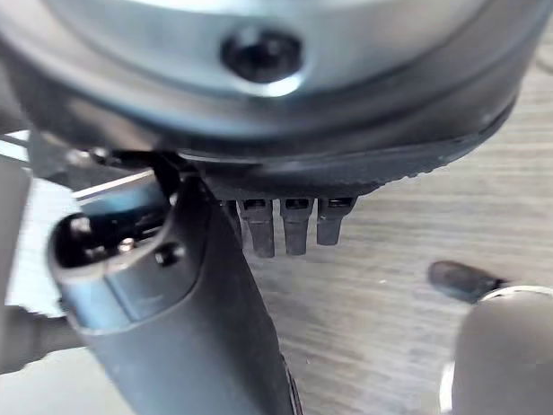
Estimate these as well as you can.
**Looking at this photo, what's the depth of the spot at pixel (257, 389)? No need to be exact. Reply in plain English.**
I'd estimate 8 centimetres.

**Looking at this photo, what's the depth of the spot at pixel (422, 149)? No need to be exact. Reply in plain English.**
I'd estimate 6 centimetres.

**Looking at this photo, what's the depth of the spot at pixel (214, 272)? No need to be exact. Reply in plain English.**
I'd estimate 6 centimetres.

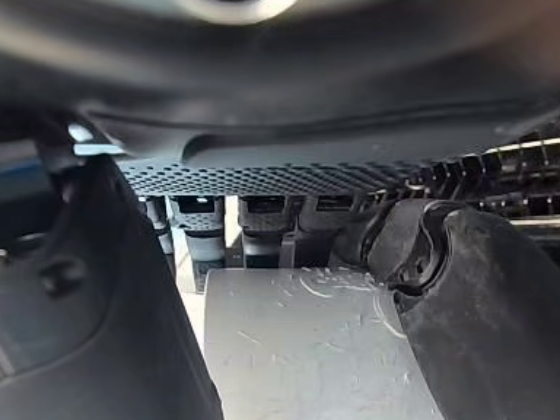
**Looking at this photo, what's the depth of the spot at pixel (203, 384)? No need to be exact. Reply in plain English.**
I'd estimate 8 centimetres.

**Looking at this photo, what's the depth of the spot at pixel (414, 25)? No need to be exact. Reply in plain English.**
I'd estimate 5 centimetres.

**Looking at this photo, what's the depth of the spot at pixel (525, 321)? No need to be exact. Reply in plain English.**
I'd estimate 12 centimetres.

